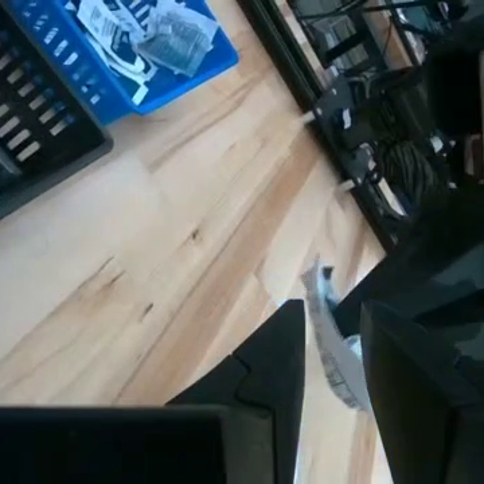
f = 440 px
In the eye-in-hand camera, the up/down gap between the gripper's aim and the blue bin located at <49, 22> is 0.087 meters up.
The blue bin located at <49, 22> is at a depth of 0.212 meters.
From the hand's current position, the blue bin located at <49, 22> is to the left.
